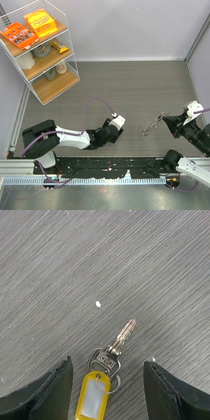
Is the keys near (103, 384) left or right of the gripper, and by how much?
Relative to the jaws, the side-to-side position of the keys near (103, 384) is 0.5 centimeters left.
